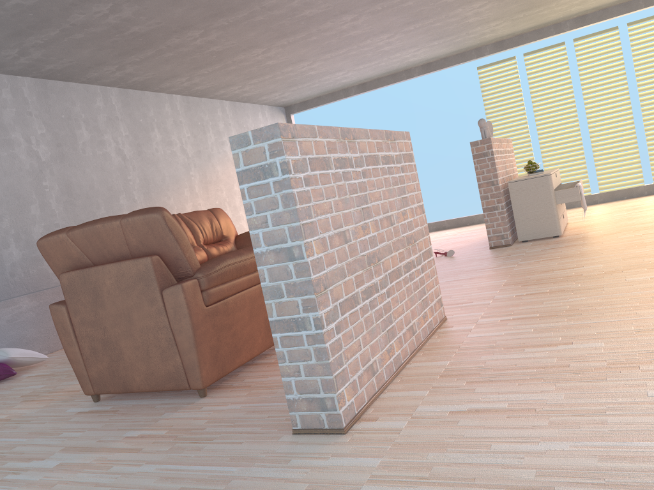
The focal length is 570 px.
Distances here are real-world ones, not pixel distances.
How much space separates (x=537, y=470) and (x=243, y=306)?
1773 mm

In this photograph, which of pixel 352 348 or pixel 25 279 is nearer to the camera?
pixel 352 348

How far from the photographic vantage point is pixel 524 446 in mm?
1570

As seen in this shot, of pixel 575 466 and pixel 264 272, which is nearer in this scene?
pixel 575 466

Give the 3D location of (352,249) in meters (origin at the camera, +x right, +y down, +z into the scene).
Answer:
(0.10, 0.02, 2.19)

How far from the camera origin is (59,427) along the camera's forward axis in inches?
104

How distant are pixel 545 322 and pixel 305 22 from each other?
3.82 meters

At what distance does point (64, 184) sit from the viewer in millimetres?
5409

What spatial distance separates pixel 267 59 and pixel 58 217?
280cm

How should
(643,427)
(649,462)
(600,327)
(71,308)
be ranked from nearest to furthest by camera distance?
(649,462), (643,427), (600,327), (71,308)

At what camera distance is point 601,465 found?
55.0 inches

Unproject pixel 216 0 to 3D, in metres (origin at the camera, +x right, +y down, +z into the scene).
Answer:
(-0.85, -1.89, 4.37)

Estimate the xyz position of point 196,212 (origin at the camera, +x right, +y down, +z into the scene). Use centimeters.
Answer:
(-131, -33, 567)

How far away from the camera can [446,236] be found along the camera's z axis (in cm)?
760

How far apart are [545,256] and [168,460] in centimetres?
343

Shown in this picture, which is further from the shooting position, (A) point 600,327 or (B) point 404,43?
(B) point 404,43

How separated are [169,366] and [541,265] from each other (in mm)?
2775

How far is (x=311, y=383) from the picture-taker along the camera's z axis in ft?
6.32

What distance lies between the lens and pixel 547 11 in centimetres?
681

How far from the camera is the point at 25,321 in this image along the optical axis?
466cm

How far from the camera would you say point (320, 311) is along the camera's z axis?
189 cm

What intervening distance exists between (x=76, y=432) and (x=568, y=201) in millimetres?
4529

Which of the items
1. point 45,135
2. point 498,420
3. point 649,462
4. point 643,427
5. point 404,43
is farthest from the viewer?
point 404,43
